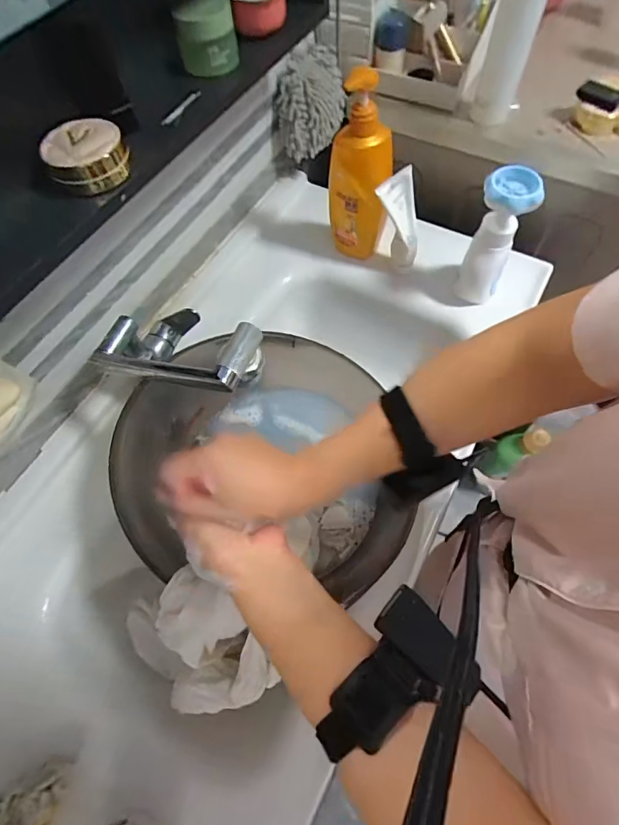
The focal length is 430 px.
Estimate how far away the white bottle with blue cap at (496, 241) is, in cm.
60.4
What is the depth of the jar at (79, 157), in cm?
39.2
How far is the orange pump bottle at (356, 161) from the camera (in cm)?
62.1
